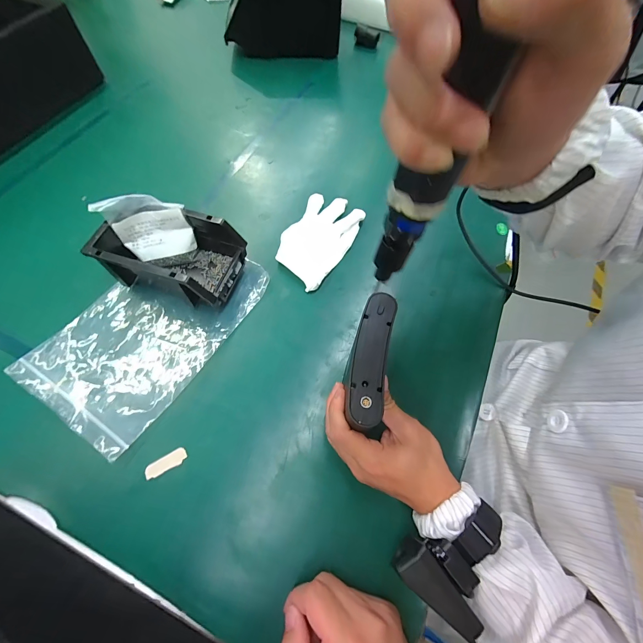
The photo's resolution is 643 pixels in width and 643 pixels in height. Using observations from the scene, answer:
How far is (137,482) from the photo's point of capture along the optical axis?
0.32 m

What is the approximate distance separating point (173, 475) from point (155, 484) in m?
0.02

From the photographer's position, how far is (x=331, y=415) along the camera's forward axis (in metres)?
0.28

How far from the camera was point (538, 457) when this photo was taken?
281 millimetres

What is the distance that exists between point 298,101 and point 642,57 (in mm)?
1046

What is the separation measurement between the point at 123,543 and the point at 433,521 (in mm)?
284

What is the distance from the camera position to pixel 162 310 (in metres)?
0.41

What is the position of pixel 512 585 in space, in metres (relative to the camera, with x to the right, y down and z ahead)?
(0.140, 0.194, 0.229)

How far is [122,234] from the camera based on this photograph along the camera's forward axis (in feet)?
1.29

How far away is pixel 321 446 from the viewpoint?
13.58 inches

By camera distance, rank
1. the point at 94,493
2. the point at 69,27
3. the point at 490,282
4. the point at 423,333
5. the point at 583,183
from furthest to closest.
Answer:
the point at 69,27
the point at 490,282
the point at 423,333
the point at 94,493
the point at 583,183

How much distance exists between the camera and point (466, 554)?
0.25 m

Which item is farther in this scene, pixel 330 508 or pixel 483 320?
pixel 483 320

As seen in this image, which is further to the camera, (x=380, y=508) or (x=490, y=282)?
(x=490, y=282)

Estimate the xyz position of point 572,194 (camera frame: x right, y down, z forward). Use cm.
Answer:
(16.6, -8.4, 20.6)

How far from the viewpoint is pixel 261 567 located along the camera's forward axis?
0.940 ft

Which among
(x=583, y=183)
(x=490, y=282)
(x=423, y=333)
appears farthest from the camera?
(x=490, y=282)

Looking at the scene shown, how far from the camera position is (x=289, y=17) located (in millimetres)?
655

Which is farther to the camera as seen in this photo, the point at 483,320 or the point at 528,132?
the point at 483,320

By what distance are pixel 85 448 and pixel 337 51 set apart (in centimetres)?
92.7

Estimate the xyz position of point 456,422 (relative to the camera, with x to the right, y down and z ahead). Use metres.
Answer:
(0.154, 0.115, 0.354)

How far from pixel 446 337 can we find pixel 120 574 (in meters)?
0.42

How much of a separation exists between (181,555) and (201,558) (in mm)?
19
